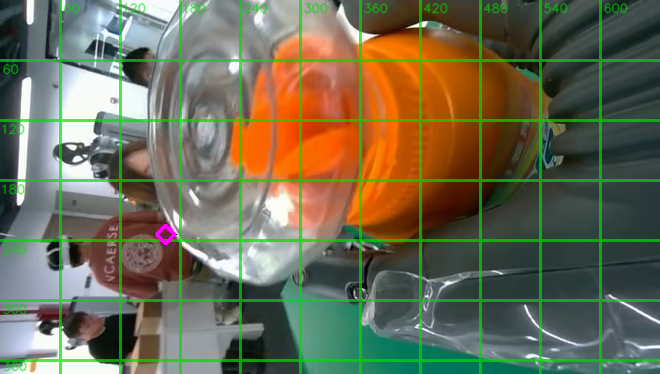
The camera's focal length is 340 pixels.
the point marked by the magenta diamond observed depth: 2.31 meters
